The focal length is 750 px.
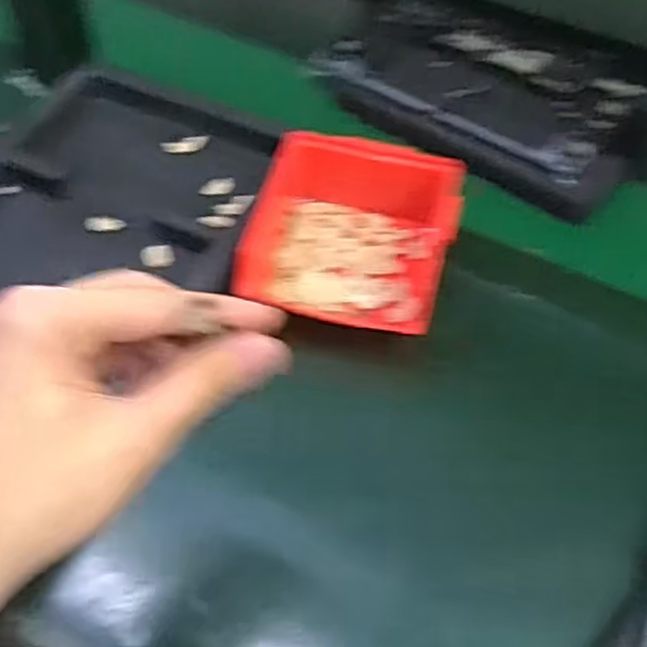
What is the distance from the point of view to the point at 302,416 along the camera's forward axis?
501 millimetres

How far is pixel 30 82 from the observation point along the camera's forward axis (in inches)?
26.08

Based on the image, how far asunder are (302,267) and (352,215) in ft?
0.23

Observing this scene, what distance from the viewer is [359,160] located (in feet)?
1.72

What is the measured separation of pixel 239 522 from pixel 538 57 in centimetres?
51.0

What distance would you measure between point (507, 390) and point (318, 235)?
176mm

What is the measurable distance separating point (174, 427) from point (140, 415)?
0.045 feet

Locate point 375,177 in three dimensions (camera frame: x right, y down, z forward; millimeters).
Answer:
(37, -104, 526)

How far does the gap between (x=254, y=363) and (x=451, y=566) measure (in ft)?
0.86

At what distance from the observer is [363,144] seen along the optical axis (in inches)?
20.72

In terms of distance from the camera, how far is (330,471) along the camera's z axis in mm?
496

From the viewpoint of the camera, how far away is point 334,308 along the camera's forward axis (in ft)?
1.70

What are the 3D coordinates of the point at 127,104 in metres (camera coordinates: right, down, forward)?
(-0.167, -0.187, 0.629)

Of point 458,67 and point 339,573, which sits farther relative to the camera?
point 458,67

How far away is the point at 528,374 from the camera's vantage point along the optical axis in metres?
0.51

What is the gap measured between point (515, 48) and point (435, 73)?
107 millimetres

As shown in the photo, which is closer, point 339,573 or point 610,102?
point 339,573

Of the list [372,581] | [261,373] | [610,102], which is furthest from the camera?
[610,102]

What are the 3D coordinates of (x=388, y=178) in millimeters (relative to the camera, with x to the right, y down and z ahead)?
(46, -102, 526)

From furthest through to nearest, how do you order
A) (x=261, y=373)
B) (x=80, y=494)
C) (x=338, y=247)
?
(x=338, y=247) → (x=261, y=373) → (x=80, y=494)

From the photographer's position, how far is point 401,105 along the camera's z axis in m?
0.65

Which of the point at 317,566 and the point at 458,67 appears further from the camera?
the point at 458,67

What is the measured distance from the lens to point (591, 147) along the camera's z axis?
60.6cm
